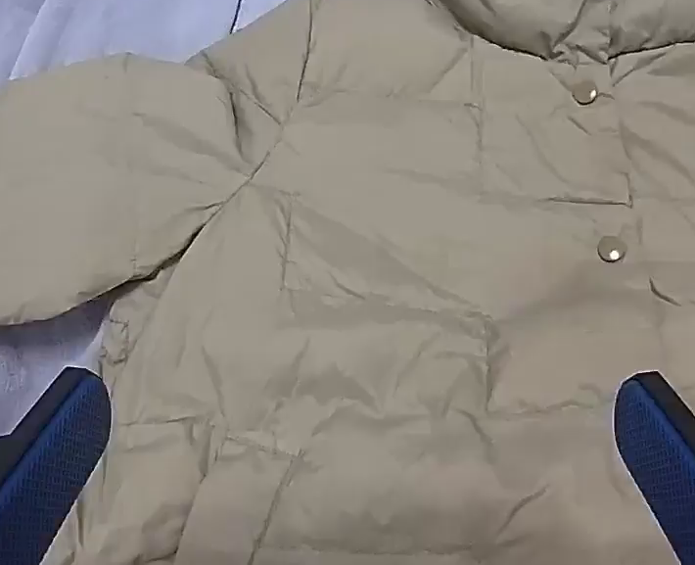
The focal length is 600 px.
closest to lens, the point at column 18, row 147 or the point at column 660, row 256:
the point at column 660, row 256
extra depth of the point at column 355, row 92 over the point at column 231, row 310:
4.6 cm
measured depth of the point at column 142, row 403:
28.5 cm
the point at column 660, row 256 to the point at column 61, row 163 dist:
33.8 cm
